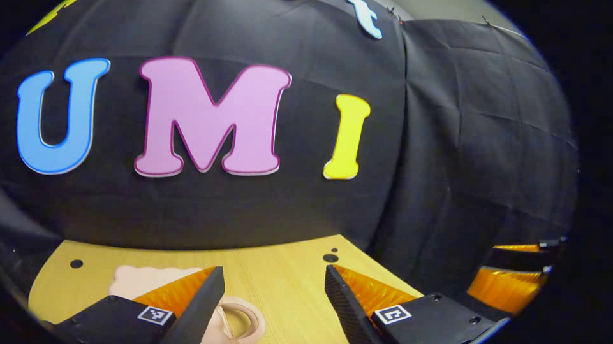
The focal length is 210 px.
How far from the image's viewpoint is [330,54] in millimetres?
549

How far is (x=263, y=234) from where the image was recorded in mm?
649

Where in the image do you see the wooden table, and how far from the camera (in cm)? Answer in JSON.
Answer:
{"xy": [284, 299], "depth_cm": 45.3}

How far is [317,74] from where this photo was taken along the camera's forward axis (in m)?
0.548

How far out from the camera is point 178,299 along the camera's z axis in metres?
0.072

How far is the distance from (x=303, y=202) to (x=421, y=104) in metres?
0.753

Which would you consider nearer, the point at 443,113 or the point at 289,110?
the point at 289,110

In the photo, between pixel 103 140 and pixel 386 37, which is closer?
pixel 103 140

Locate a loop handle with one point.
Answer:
(251,318)

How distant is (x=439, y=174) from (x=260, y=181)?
770 millimetres

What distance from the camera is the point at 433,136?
797mm

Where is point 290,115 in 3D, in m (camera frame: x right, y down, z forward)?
(-0.040, -0.176, 0.541)

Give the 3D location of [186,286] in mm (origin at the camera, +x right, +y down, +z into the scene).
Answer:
(-69, 80, 89)

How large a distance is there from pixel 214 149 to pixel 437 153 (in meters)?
0.889

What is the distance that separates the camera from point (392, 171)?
2.830ft

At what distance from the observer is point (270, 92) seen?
487mm

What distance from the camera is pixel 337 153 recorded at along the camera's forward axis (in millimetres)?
670

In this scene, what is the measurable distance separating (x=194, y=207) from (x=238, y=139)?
0.250 metres
